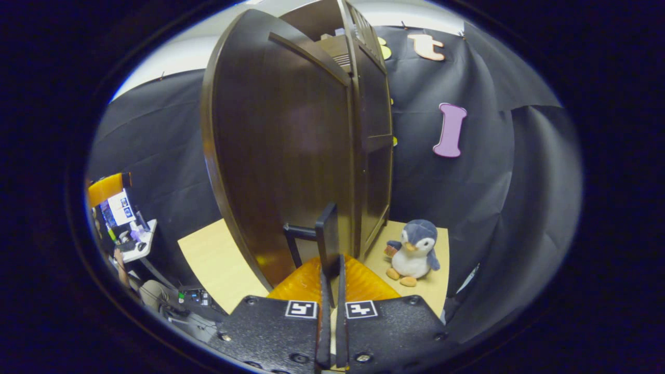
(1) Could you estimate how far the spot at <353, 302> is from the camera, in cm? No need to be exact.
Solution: It's roughly 7 centimetres from the lens.
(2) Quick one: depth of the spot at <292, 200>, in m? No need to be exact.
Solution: Looks like 0.15 metres.
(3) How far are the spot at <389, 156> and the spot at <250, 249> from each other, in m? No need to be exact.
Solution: I get 0.57 metres.
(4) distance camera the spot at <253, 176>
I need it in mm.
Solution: Its depth is about 101 millimetres.
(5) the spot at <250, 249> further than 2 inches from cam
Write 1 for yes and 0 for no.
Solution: 1
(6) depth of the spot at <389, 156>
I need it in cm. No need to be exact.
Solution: Close to 57 centimetres.
